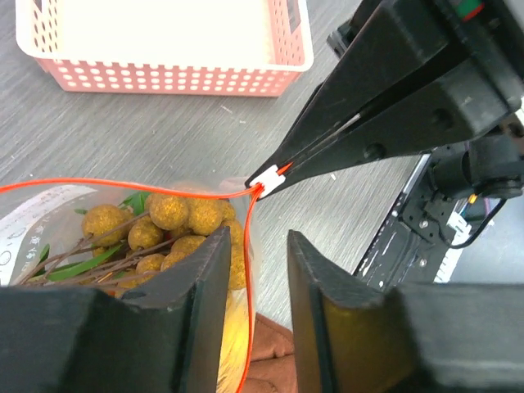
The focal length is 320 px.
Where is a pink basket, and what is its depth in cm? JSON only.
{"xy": [175, 47], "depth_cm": 41.3}
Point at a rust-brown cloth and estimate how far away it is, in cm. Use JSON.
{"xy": [272, 374], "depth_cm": 33.6}
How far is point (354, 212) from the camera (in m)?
0.445
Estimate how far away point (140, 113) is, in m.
0.388
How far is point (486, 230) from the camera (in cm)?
50.5
